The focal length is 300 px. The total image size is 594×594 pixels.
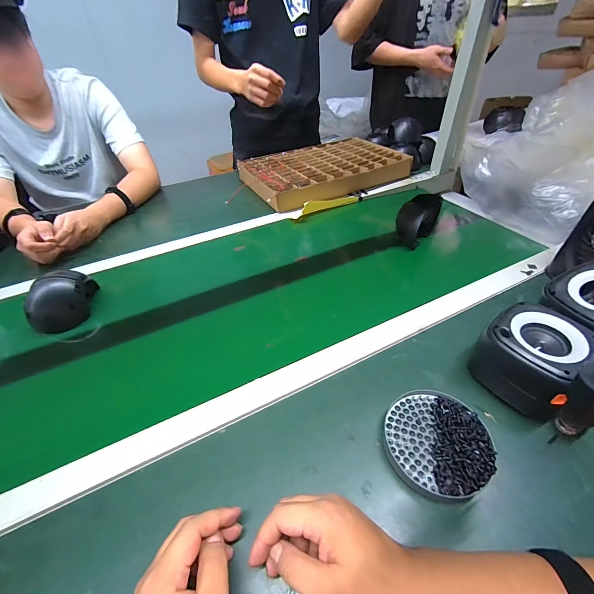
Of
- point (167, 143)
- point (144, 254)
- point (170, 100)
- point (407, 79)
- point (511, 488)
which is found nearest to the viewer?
point (511, 488)

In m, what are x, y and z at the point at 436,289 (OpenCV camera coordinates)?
(0.484, -0.025, 1.029)

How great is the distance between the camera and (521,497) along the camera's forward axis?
0.998 feet

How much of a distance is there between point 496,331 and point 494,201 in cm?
61.1

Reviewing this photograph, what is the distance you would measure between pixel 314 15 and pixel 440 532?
45.78 inches

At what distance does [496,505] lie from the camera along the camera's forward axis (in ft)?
0.967

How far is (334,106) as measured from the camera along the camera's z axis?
2004 mm

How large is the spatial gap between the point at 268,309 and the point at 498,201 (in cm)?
80.4

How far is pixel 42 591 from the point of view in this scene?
0.884 ft

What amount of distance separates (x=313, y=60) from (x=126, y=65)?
152.9 cm

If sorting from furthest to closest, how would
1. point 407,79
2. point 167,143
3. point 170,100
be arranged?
point 167,143 → point 170,100 → point 407,79

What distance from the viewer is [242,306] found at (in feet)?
3.628

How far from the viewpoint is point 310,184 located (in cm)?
77.2

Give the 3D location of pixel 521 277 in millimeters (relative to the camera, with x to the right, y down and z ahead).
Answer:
(410, -35, 545)

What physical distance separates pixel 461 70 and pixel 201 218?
2.473ft

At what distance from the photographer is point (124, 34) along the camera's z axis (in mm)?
1665

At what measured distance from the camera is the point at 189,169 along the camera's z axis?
236.7 cm

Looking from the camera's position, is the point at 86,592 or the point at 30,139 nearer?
the point at 86,592

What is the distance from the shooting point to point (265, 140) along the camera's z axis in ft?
3.402

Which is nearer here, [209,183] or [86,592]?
[86,592]

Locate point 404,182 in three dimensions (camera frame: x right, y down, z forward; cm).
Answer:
(31.5, -33.7, 87.3)

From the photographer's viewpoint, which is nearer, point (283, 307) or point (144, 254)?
point (144, 254)

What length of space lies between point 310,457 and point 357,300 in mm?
861
